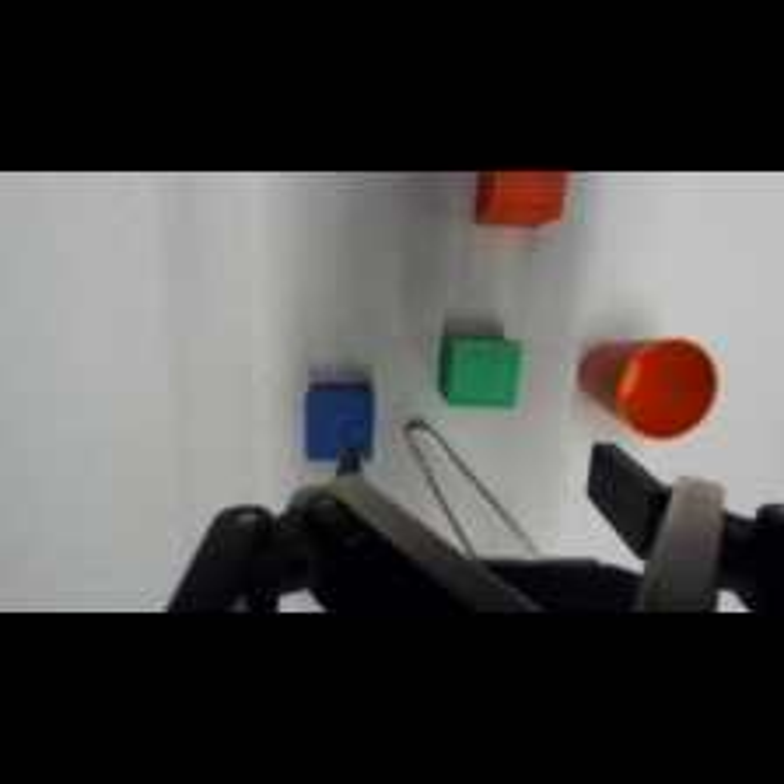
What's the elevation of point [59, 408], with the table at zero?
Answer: Roughly 0 millimetres.
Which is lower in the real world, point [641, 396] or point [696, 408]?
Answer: Point [641, 396].
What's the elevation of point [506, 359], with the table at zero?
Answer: Roughly 51 millimetres.
